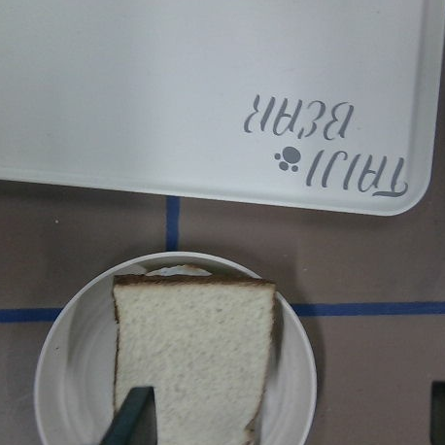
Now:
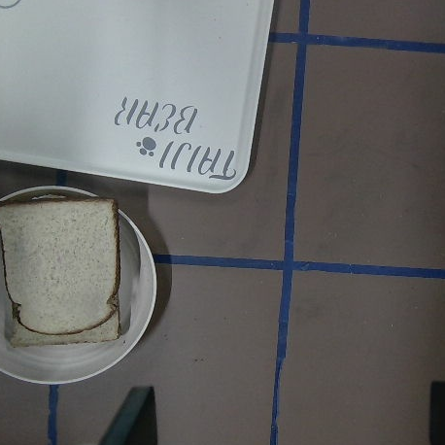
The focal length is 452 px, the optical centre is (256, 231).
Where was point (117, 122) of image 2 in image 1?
[247, 129]
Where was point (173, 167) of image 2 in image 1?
[325, 184]
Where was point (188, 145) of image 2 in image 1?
[343, 154]
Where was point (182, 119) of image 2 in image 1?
[334, 119]
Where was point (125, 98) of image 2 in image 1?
[258, 97]
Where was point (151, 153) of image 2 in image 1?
[294, 167]
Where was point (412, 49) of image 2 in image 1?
out of view
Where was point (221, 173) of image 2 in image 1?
[388, 188]
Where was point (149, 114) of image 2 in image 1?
[290, 115]
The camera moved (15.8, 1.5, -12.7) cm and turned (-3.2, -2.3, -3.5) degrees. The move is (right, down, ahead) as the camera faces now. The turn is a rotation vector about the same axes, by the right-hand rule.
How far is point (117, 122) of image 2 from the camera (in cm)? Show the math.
Same point in image 1: (247, 129)
Lens distortion: small
Corrected for the turn = (247, 129) rotated by (3.2, 2.3, 3.5) degrees = (272, 102)
Disparity in x = 272 - 117 = 155 px
Pixels from centre = 272 - 256 = 16 px
Depth = (focal length * move right - pixels from centre * move ahead) / disparity = (452 * 15.8 - 16 * (-12.7)) / 155 = (7141.6 - (-203.2)) / 155 = 7344.8 / 155 = 47.4 cm
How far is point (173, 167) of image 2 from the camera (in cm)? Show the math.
Same point in image 1: (325, 184)
Lens distortion: small
Corrected for the turn = (325, 184) rotated by (3.2, 2.3, 3.5) degrees = (348, 163)
Disparity in x = 348 - 173 = 175 px
Pixels from centre = 348 - 256 = 92 px
Depth = (focal length * move right - pixels from centre * move ahead) / disparity = (452 * 15.8 - 92 * (-12.7)) / 175 = (7141.6 - (-1168.4)) / 175 = 8310 / 175 = 47.5 cm
